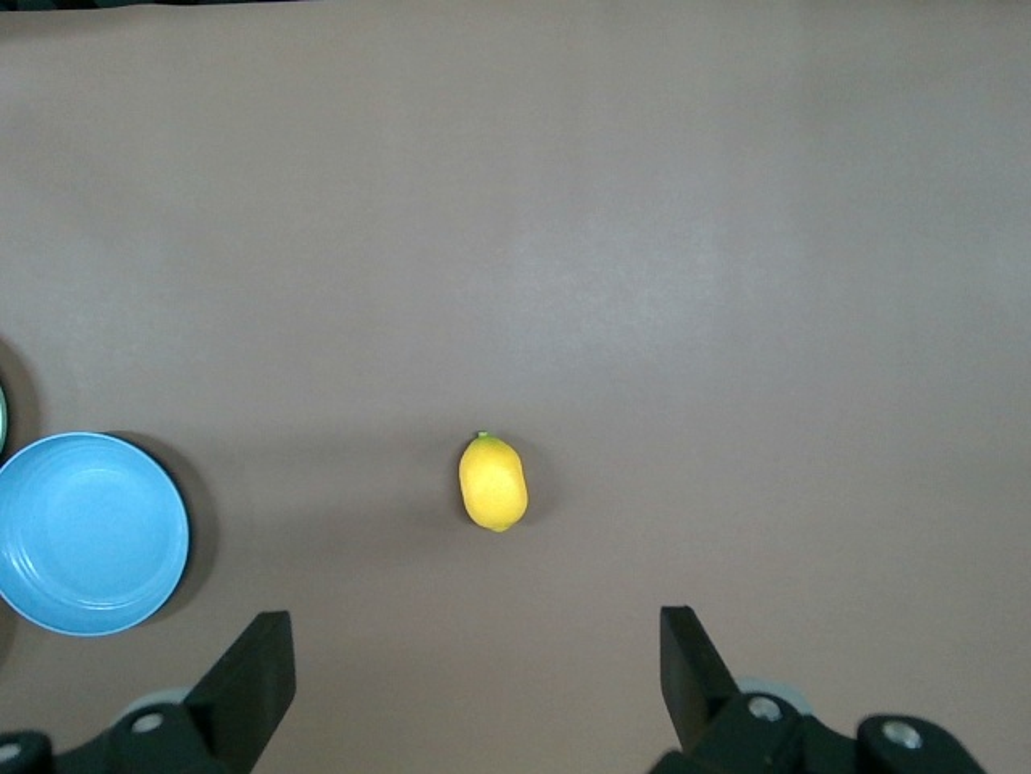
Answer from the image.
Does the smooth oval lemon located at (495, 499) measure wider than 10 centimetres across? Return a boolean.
False

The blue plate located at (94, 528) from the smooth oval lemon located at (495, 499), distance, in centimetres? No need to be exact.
40 centimetres

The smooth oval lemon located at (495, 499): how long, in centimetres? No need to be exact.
9 centimetres

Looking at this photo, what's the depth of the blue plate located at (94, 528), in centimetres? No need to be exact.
61 centimetres

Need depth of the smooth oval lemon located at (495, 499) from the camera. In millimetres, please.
556 millimetres

